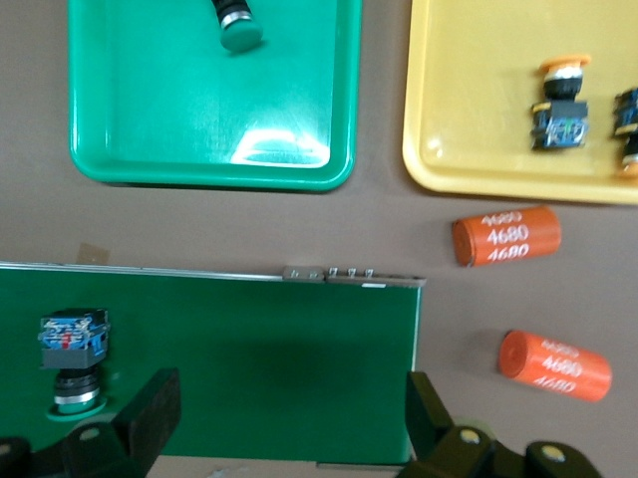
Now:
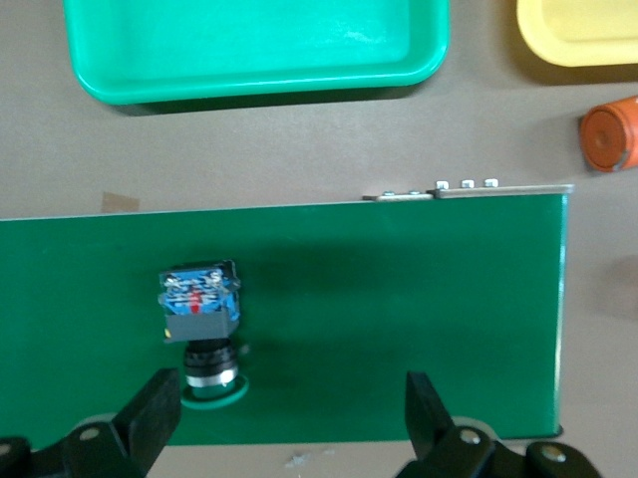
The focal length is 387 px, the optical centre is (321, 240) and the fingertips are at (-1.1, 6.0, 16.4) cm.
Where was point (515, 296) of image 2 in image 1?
[379, 359]
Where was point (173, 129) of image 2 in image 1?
[143, 200]
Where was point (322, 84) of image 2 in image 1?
[258, 183]
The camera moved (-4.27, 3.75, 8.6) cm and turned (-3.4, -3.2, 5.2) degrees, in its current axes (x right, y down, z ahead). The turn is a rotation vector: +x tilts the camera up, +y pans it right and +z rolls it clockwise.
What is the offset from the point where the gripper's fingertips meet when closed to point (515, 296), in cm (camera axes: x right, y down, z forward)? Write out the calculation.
Same point in image 1: (379, 359)
Lens distortion: small
Without the rotation = (379, 359) rotated by (3.4, 3.2, -5.2) degrees = (410, 329)
Shift in x = 410 - 515 = -105 px
Pixels from centre = 410 - 321 = 89 px
Depth = (focal length × move right - pixels from centre × move ahead) / shift = (387 × (-4.27) - 89 × 8.6) / (-105) = (-1652.49 - 765.4) / (-105) = -2417.89 / (-105) = 23.0 cm
Right of the camera ≈ 11.7 cm
Down from the camera ≈ 3.3 cm
Offset = (right, down, depth) - fingertips = (11.7, 3.3, 23.0) - (-1.1, 6.0, 16.4) = (12.8, -2.7, 6.6) cm
Between the fingers? no
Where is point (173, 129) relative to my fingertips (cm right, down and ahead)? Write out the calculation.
Same point in image 1: (143, 200)
Lens distortion: small
Without the rotation = (143, 200) rotated by (3.4, 3.2, -5.2) degrees = (164, 193)
Shift in y = 193 - 129 = 64 px
Pixels from centre = 193 - 240 = -47 px
Depth = (focal length × move down - pixels from centre × move ahead) / shift = (387 × 3.75 - (-47) × 8.6) / 64 = (1451.25 - (-404.2)) / 64 = 1855.45 / 64 = 29.0 cm
Right of the camera = (x - centre x) × depth / focal length = (173 - 321) × 29.0 / 387 = -11.1 cm
Down from the camera = (y - centre y) × depth / focal length = (129 - 240) × 29.0 / 387 = -8.3 cm
Offset = (right, down, depth) - fingertips = (-11.1, -8.3, 29.0) - (-1.1, 6.0, 16.4) = (-10.0, -14.3, 12.6) cm
Between the fingers? no
